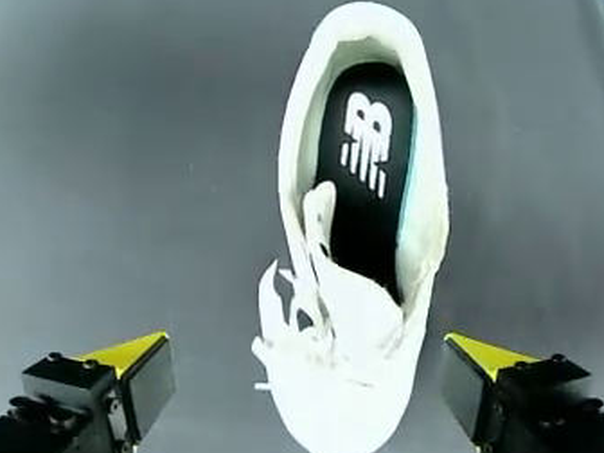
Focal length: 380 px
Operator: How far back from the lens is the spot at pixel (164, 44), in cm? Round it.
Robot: 26 centimeters.
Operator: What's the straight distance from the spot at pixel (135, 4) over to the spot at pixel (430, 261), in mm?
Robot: 302 millimeters.
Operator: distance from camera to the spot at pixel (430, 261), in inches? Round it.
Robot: 6 inches.
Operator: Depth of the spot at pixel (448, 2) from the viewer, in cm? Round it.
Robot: 23 centimeters.
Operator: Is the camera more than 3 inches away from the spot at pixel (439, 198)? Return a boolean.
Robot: True
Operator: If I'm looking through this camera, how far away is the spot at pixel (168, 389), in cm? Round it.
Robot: 10 centimeters.
